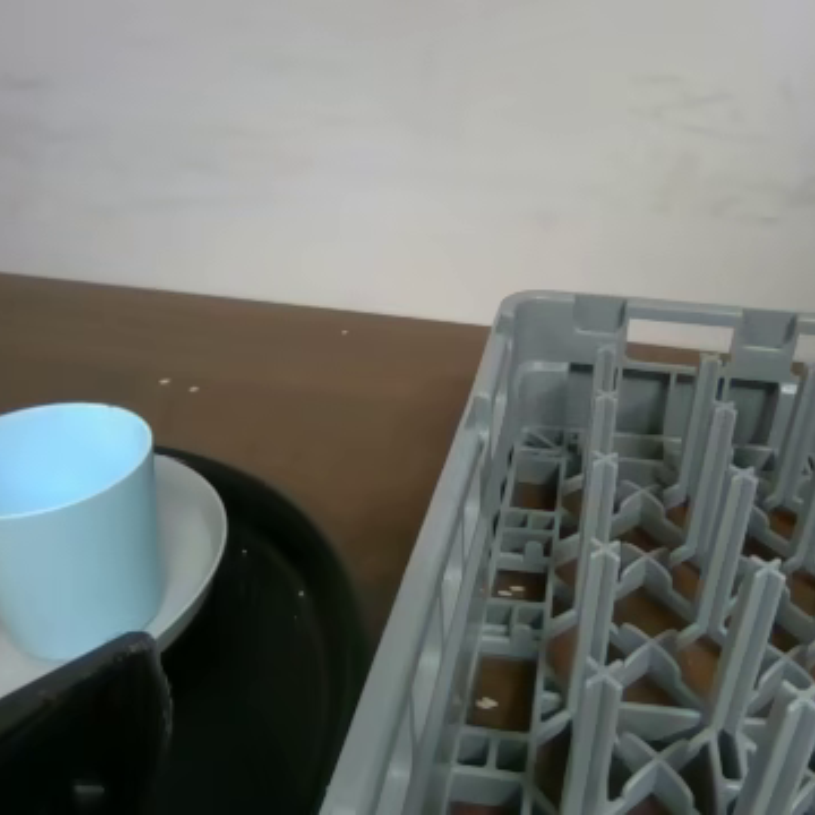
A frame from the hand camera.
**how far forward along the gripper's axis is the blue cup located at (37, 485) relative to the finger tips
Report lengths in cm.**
About 19.1 cm

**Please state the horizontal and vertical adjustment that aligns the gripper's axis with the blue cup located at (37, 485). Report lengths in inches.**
Left: 7.9 in, then down: 3.4 in

